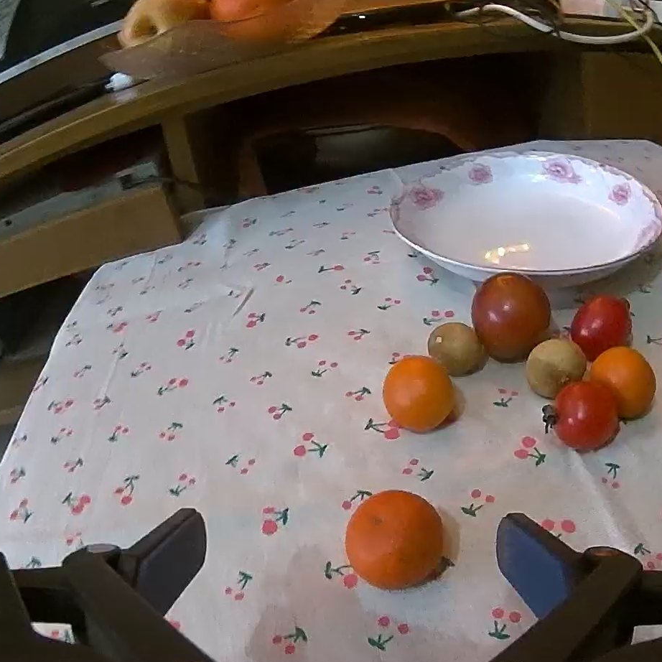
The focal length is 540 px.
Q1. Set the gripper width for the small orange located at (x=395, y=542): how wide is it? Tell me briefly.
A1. 3.4 cm, roughly.

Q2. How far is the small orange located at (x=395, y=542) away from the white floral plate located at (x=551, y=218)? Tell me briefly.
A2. Roughly 27.6 cm in a straight line.

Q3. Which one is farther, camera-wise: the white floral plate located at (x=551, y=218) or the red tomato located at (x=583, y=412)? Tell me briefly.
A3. It's the white floral plate.

